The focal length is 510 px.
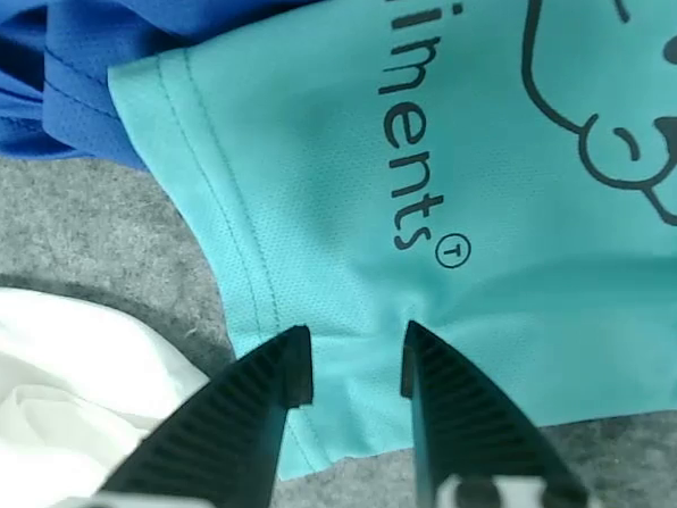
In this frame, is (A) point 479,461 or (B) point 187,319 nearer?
(A) point 479,461

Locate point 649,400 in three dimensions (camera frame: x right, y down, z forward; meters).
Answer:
(0.107, 0.051, 0.177)

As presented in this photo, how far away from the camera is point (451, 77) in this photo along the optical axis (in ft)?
0.475

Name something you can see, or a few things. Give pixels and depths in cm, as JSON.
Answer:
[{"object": "teal cloth", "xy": [526, 243], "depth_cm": 16.5}]

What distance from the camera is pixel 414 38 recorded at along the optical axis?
13.5 cm

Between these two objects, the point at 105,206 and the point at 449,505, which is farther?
the point at 105,206

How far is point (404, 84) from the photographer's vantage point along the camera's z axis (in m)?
0.142

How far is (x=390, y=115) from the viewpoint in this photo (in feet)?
0.477

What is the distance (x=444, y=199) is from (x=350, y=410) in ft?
0.258

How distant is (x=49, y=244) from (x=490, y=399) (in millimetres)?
144

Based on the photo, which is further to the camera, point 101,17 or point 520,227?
point 520,227

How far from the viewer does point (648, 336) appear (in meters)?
0.171

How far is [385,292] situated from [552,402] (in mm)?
72

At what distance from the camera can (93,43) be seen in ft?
0.397

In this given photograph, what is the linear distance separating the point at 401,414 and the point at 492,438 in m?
0.091

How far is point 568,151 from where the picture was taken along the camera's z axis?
15.6cm

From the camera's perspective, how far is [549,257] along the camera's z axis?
6.56 inches

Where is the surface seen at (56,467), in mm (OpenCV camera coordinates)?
(-94, 71, 172)
